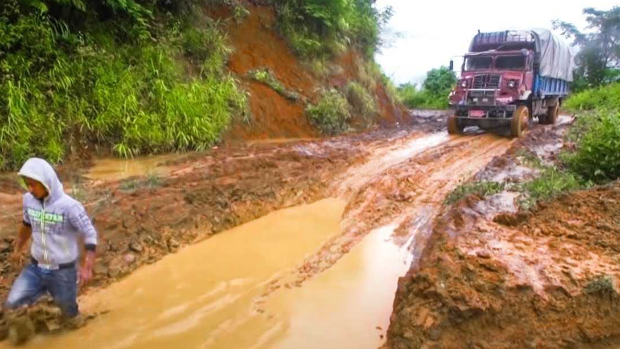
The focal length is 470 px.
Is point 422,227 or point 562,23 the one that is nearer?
point 422,227

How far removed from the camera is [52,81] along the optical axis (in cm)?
785

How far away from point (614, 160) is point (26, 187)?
23.1 feet

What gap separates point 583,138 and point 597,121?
0.63 m

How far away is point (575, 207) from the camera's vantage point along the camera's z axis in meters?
5.18

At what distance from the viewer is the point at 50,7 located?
852cm

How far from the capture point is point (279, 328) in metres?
3.78

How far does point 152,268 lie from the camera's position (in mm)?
4717

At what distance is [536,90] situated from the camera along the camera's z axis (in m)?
13.9

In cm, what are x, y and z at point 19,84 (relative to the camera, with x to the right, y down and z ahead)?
(-473, -146, 742)

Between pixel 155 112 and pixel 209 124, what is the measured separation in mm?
1074

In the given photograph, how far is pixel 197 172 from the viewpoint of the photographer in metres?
7.11

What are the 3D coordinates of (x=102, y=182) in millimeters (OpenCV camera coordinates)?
(-2970, 114, 6565)

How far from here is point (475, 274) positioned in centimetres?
370

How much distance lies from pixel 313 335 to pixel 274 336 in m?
0.32

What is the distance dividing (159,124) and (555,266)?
7.07 metres

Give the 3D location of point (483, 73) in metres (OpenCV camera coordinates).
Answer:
(4.69, -2.75, 12.98)

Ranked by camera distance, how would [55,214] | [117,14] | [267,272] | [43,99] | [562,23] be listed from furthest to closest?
[562,23]
[117,14]
[43,99]
[267,272]
[55,214]

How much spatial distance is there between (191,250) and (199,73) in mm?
6473

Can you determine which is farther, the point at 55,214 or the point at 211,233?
the point at 211,233

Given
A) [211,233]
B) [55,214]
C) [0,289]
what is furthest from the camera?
[211,233]

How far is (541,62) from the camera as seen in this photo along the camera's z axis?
45.3 ft

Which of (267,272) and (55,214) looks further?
(267,272)
